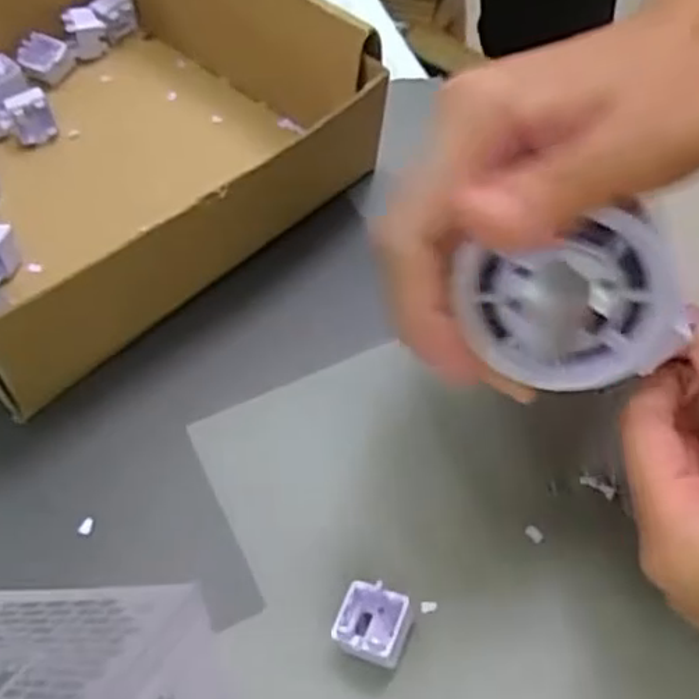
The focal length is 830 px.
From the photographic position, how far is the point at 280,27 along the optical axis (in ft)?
1.239

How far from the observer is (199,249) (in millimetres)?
316

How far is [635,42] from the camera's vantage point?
225mm

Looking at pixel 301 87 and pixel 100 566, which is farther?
pixel 301 87

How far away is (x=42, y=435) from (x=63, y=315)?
0.053 meters

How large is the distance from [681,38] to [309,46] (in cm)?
18.6

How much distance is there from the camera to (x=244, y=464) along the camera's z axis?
12.00 inches

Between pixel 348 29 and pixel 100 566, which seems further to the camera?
pixel 348 29

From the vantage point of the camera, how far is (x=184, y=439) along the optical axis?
12.21 inches

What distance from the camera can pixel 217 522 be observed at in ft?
0.953

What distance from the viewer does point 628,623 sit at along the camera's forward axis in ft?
0.877

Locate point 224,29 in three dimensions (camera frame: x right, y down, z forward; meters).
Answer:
(-0.062, -0.158, 0.413)

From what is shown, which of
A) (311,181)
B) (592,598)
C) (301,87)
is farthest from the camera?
(301,87)

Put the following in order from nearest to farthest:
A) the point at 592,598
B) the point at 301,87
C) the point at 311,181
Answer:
the point at 592,598, the point at 311,181, the point at 301,87

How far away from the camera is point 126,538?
0.941ft

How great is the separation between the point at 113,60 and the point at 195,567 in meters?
0.292

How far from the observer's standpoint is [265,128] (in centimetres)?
41.8

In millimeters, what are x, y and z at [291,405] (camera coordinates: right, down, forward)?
(-22, 22, 320)

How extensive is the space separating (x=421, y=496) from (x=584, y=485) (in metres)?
0.058

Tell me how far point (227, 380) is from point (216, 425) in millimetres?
20

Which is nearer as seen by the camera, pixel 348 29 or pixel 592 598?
pixel 592 598

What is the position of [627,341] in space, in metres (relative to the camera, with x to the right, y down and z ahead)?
(0.076, -0.002, 0.230)

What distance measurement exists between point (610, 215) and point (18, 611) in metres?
0.221
